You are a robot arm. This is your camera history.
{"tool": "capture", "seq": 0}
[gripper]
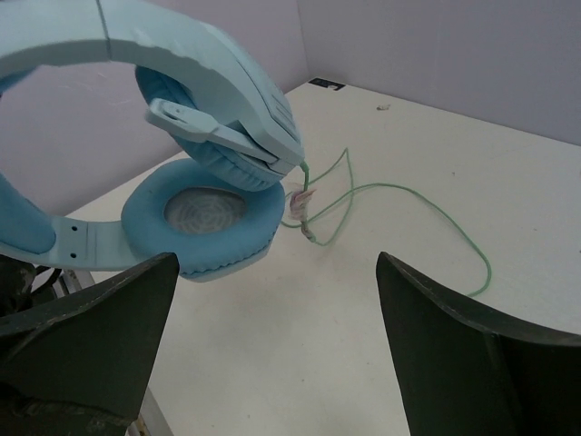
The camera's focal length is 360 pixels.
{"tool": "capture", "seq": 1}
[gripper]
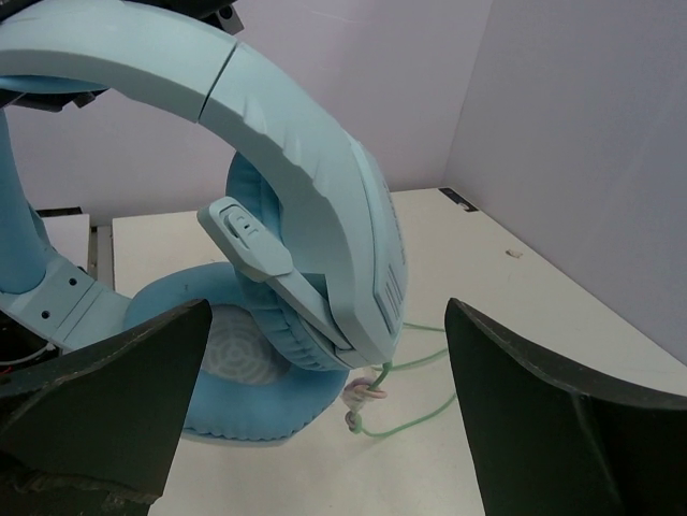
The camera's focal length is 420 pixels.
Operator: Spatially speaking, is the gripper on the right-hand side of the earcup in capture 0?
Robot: Yep
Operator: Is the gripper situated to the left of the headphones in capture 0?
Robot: Nope
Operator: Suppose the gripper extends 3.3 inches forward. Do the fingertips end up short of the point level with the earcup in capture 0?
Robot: Nope
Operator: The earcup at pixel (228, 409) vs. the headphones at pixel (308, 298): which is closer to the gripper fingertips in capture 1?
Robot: The headphones
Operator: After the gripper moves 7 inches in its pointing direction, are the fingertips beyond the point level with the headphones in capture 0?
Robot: Yep
